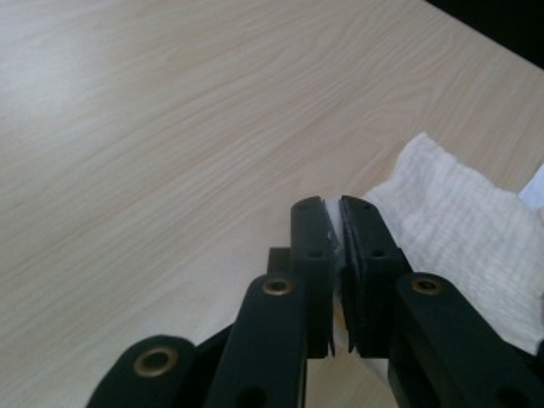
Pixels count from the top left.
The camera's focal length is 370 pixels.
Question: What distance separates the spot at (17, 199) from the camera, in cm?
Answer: About 22.9 centimetres from the camera.

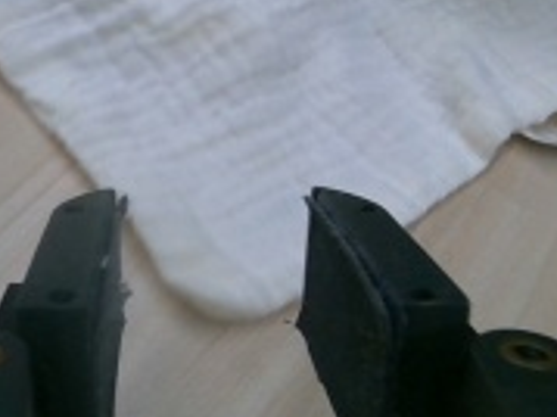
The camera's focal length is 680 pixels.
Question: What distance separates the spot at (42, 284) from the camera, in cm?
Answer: About 7.6 centimetres from the camera.

